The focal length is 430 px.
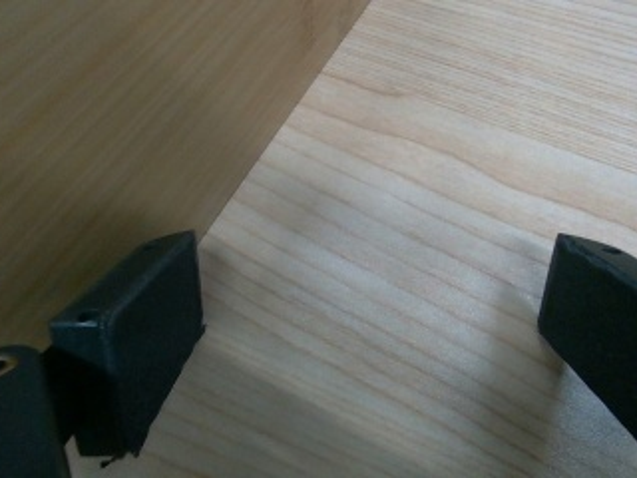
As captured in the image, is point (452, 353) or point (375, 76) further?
point (375, 76)

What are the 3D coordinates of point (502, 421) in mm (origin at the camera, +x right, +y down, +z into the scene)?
(43, 42, 99)

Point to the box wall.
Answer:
[56,130]

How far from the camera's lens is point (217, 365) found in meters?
0.111

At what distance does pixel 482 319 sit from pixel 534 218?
1.37 inches

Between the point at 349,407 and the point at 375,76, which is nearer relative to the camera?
the point at 349,407

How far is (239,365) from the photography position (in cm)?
11.1

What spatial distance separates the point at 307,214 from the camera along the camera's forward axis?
128 mm

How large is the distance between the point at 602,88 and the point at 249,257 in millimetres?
127

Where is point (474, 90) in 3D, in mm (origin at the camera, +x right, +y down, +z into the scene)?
(53, -50, 144)

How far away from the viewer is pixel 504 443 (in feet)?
0.319

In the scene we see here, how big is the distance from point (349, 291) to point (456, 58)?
0.311ft

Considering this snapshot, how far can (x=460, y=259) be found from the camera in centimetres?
11.8

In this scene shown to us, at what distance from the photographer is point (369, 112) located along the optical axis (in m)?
0.143

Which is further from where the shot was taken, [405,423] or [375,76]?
[375,76]

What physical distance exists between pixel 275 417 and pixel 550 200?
0.096m

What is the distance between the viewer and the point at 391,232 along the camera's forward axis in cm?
12.3

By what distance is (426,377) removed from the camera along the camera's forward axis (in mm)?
105
